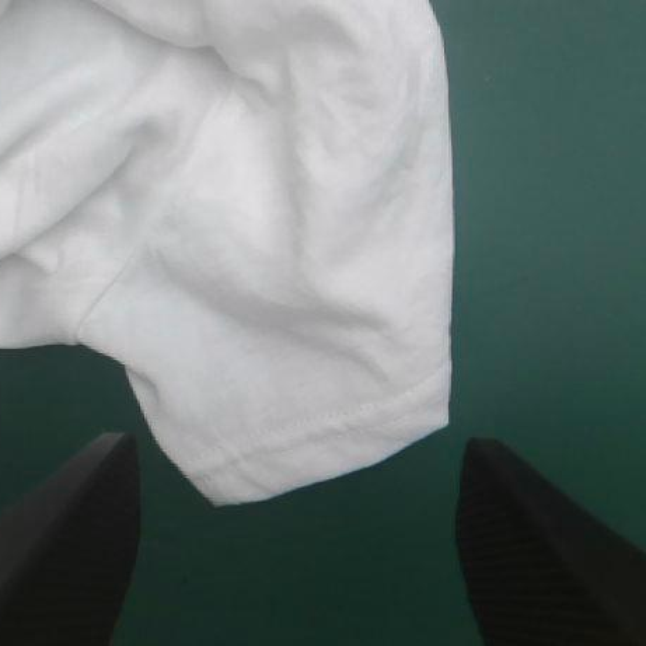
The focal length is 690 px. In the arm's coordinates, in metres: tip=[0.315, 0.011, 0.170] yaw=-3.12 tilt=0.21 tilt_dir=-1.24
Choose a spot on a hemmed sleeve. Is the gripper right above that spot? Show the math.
Hemmed sleeve: at (307, 310)
Spot straight below the gripper: (313, 365)
Offset right in the picture: about -0.003 m
Offset up in the picture: about 0.017 m
Picture right, in the arm's axes = (cos(yaw), sin(yaw)) = (cos(-3.12), sin(-3.12)) = (-1.000, -0.022)
Picture up, in the arm's axes = (-sin(yaw), cos(yaw)) = (0.022, -1.000)
Move = offset right * picture right + offset up * picture up = -0.003 * (-1.000, -0.022) + 0.017 * (0.022, -1.000) = (0.003, -0.017) m
New position = tip + move = (0.315, 0.011) + (0.003, -0.017) = (0.318, -0.006) m
Length of the move = sqrt(0.003^2 + (-0.017)^2) = 0.017 m
Lined up (within 0.02 m)? 0.017 < 0.02, so yes
